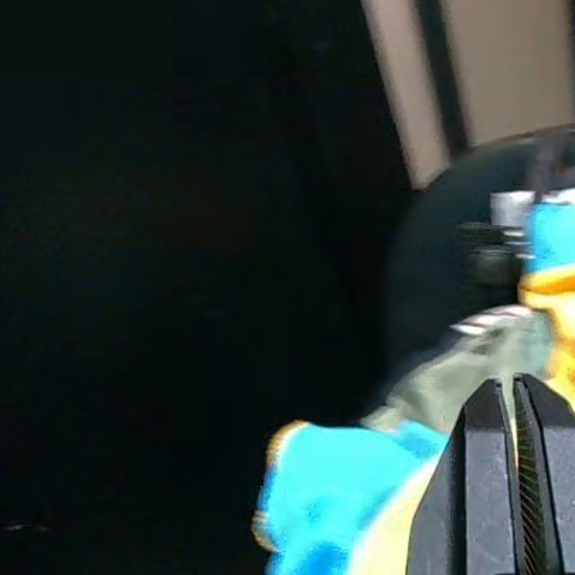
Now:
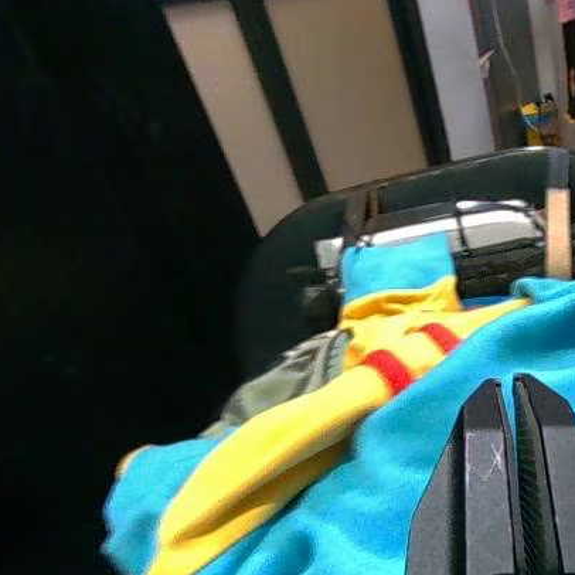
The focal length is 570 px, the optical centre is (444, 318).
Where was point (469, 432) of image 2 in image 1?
on the gripper
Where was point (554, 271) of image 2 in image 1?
out of view
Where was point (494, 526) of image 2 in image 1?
on the gripper
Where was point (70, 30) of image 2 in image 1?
out of view
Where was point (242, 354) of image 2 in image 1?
[392, 314]
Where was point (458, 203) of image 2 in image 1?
out of view
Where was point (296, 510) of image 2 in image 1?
out of view
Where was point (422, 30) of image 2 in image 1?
out of view
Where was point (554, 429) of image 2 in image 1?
on the gripper
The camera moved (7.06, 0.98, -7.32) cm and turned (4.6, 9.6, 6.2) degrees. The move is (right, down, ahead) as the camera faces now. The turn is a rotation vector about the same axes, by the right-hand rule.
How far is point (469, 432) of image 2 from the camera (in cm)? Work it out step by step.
Same point in image 1: it moves with the camera, so can't triangulate
Depth ≈ 8.8 cm
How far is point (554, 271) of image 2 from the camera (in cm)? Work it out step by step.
Same point in image 1: out of view, so can't triangulate
Depth ≈ 40.4 cm
